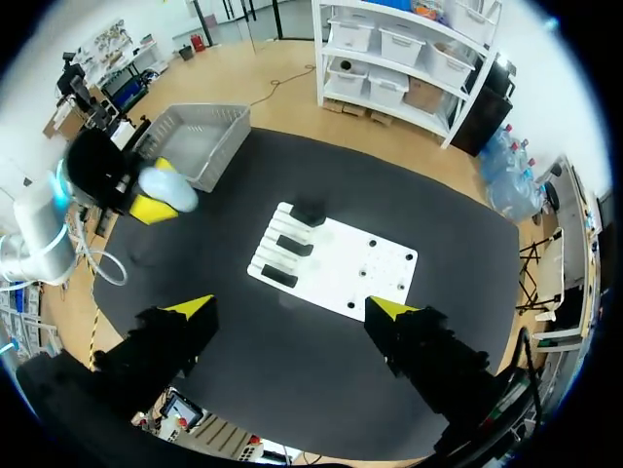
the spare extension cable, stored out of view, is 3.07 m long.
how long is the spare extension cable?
3.07 m
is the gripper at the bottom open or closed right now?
open
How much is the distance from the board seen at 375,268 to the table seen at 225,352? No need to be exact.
About 325 millimetres
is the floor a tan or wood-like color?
yes, it is
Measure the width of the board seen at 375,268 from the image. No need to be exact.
About 159 millimetres
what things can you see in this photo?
white board with holes, grey crate, shelves with bins, water bottles, robot arm, gripper fingers
